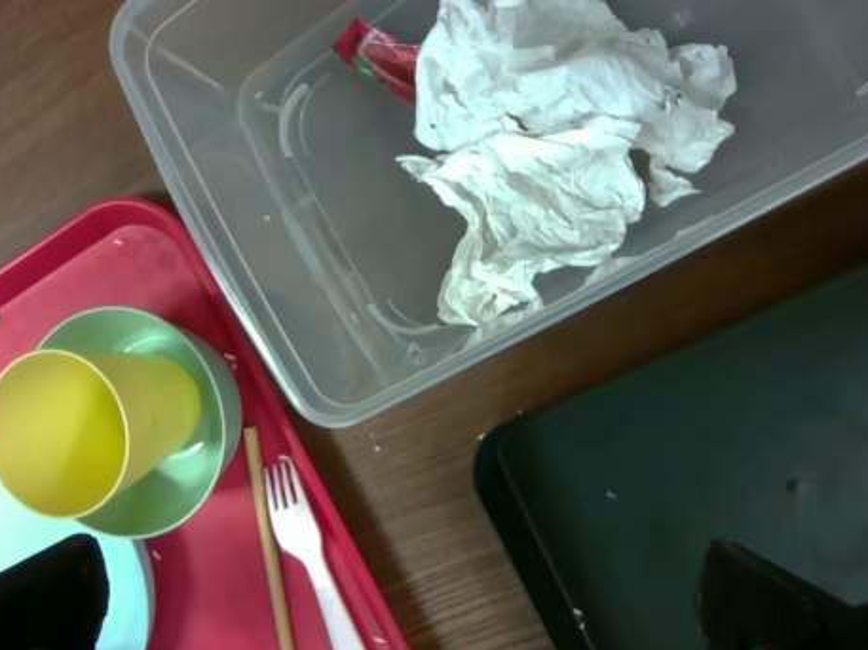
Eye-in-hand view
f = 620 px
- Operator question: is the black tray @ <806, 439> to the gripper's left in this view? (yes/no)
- no
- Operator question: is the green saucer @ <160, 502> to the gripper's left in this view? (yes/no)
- yes
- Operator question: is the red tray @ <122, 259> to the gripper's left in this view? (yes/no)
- yes
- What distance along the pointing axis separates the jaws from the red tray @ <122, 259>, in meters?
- roughly 0.271 m
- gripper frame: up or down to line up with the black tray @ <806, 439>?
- down
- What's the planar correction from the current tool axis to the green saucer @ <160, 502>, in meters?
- left by 0.128 m, down by 0.142 m
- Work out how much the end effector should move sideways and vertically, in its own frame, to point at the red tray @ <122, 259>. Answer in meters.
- left by 0.163 m, down by 0.034 m
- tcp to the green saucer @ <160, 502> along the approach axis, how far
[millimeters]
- roughly 187 mm
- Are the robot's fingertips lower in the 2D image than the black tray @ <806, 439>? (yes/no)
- yes
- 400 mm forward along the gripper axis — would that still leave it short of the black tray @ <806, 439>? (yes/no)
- no
